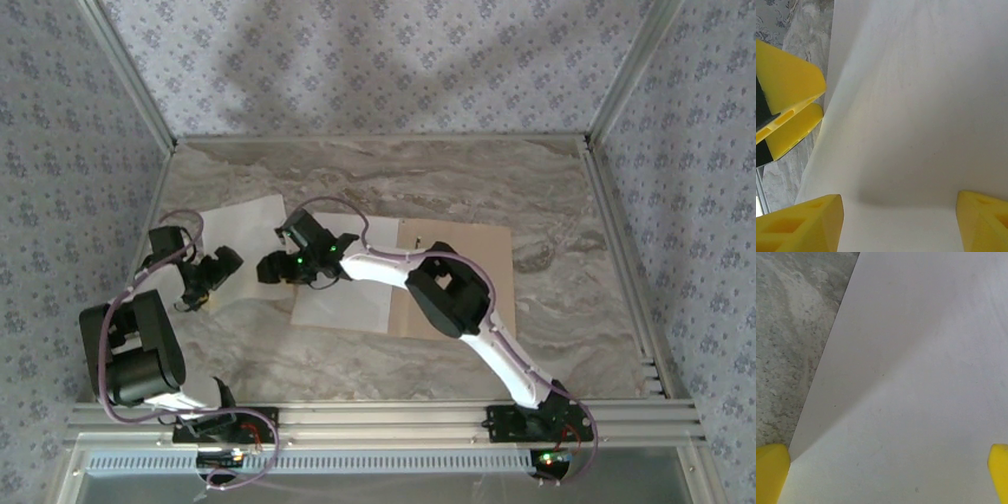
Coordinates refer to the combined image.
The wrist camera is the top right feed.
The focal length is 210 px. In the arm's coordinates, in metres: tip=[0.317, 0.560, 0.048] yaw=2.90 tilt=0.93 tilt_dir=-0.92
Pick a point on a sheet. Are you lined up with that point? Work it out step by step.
Sheet: pixel (940, 101)
Where the gripper would land if lowered straight down: (934, 192)
Offset right in the image ~ 0.007 m
Offset up in the image ~ 0.048 m
Image right, in the arm's axes = (cos(yaw), sin(yaw)) = (cos(2.90), sin(2.90)) = (-0.971, 0.239)
Image up, in the arm's axes = (-sin(yaw), cos(yaw)) = (-0.239, -0.971)
Move = offset right * image right + offset up * image up = 0.007 * (-0.971, 0.239) + 0.048 * (-0.239, -0.971) = (-0.018, -0.045) m
Target = tip + move = (0.317, 0.560) + (-0.018, -0.045) = (0.299, 0.515) m
Length of the move = sqrt((-0.018)**2 + (-0.045)**2) = 0.048 m
Lined up (within 0.02 m)? 0.048 >= 0.02, so no
